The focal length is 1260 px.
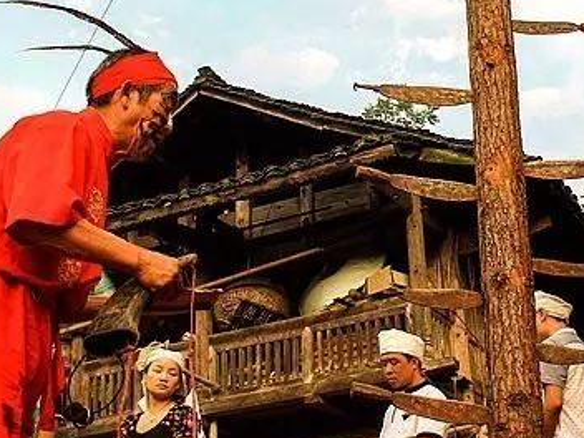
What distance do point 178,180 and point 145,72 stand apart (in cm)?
1775

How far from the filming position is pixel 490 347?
4.95 meters

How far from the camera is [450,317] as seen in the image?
16.6 m

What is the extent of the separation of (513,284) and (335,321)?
12.4 m

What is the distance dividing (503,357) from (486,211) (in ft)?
2.03

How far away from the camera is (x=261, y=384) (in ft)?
58.7

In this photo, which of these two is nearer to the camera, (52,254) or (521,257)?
(52,254)

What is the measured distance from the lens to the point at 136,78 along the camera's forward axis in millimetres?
3983

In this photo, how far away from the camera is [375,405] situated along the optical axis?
59.8 feet

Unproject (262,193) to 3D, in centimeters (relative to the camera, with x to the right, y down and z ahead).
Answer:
(-40, -36, 1813)

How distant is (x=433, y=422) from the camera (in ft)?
18.9

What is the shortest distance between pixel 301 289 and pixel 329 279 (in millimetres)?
904

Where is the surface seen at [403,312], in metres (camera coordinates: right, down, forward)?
(1.50, 1.26, 16.80)

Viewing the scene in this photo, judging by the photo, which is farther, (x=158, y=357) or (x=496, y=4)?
(x=158, y=357)

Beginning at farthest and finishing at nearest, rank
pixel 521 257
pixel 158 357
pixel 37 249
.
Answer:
1. pixel 158 357
2. pixel 521 257
3. pixel 37 249

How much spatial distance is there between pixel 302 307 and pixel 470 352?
9.85 feet

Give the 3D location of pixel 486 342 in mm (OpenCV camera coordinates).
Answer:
(782, 497, 4990)

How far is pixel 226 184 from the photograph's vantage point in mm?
18493

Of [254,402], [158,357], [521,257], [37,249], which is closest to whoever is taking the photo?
[37,249]

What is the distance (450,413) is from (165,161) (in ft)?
55.5

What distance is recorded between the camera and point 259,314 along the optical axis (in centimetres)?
1942

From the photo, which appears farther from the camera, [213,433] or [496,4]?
[213,433]

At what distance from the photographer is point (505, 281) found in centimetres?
498
